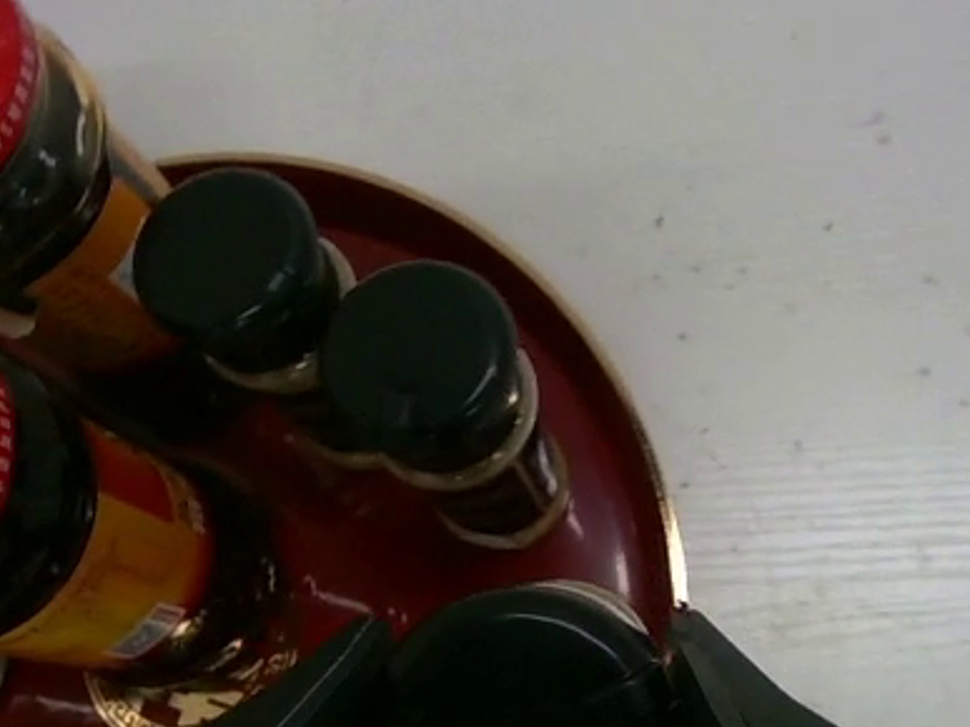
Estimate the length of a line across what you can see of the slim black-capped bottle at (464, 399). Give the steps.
Actual size: about 3.5 cm
Opposite edges: (386, 457), (526, 355)
Size in pixels = sqrt((526 - 386)^2 + (457 - 355)^2) = 173 px
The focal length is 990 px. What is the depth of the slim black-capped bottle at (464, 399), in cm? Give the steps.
Distance from the camera = focal length * actual size / size in pixels = 990 * 3.5 / 173 = 20.0 cm
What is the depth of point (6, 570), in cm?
18.5
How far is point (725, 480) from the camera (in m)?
0.293
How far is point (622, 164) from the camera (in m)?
0.322
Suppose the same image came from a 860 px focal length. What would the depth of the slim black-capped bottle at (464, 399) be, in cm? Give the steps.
Distance from the camera = focal length * actual size / size in pixels = 860 * 3.5 / 173 = 17.4 cm
